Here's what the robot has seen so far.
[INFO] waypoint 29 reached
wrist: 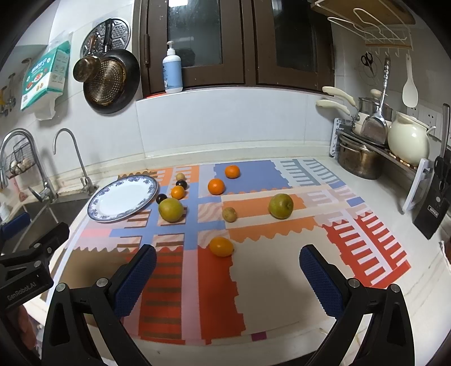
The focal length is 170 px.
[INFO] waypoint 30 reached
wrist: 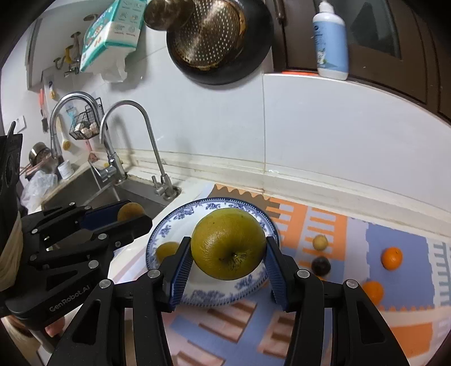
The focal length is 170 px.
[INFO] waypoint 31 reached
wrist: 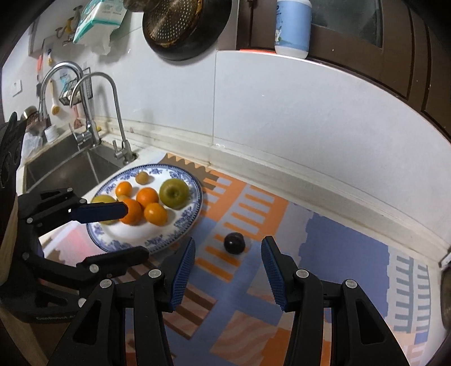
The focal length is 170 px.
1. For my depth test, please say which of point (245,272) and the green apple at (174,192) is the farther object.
The green apple at (174,192)
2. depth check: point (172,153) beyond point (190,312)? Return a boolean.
True
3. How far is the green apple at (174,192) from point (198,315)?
176 millimetres
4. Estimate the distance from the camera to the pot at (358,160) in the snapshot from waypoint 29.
460 millimetres
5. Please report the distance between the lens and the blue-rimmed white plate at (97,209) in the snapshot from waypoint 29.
367 millimetres
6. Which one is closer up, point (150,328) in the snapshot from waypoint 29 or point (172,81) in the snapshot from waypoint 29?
Point (150,328) in the snapshot from waypoint 29
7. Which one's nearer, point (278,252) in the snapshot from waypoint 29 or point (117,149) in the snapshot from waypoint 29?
Point (278,252) in the snapshot from waypoint 29
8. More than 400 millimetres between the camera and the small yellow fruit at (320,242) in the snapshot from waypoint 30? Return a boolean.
False
